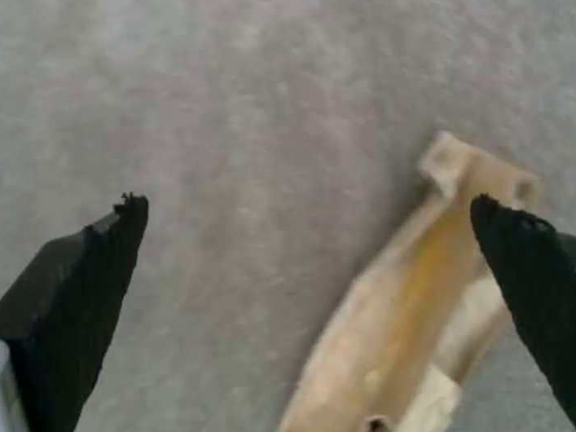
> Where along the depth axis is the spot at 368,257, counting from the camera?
Maybe 0.268 m.
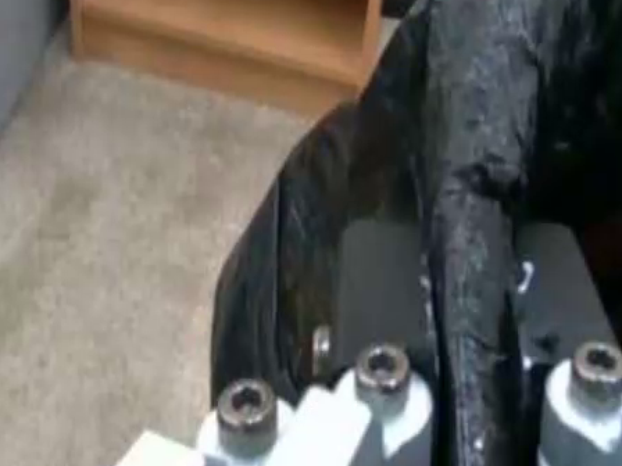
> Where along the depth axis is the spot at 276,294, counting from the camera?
Maybe 0.145 m.
